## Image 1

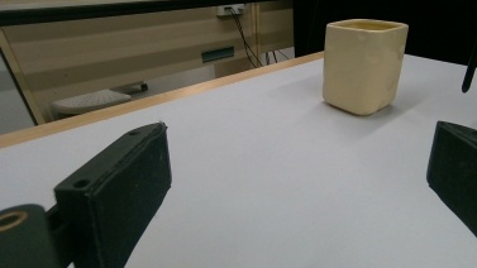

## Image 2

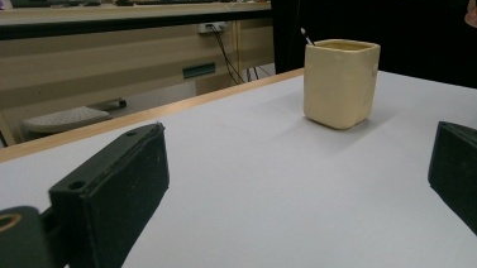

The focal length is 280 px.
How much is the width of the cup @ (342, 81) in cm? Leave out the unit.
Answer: 9.9
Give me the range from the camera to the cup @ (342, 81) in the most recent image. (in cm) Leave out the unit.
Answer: 34.4
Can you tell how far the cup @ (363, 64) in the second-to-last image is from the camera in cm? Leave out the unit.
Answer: 32.3
